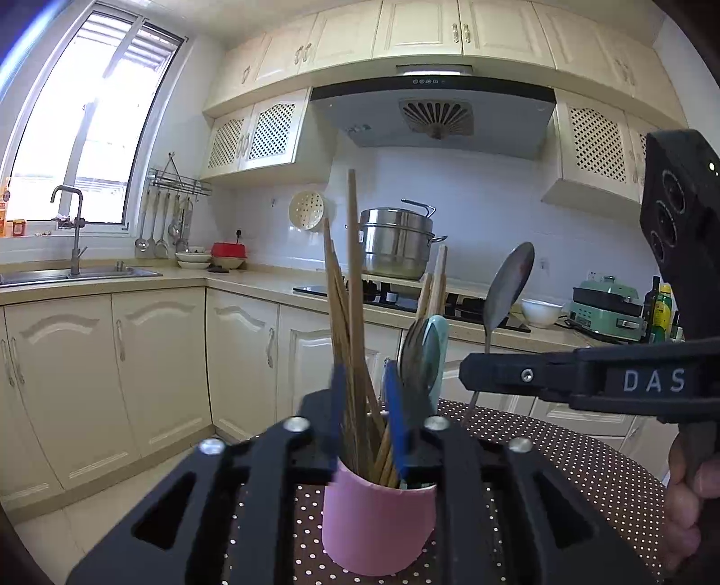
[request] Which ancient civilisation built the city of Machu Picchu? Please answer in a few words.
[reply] The Inca civilisation
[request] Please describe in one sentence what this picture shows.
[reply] The picture shows a kitchen with cream cabinets, viewed past a black gripper positioned around a pink container of chopsticks and other utensils on a polka-dot surface.
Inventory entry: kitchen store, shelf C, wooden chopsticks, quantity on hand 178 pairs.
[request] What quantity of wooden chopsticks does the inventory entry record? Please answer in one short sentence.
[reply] The entry records 178 pairs of wooden chopsticks.
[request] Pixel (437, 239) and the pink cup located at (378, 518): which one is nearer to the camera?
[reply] The pink cup located at (378, 518).
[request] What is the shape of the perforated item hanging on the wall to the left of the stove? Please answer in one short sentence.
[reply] The perforated item is round.
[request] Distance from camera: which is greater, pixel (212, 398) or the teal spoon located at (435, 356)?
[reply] Pixel (212, 398).
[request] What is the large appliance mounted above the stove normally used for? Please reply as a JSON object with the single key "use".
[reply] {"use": "extracting smoke, steam and odours produced during cooking"}
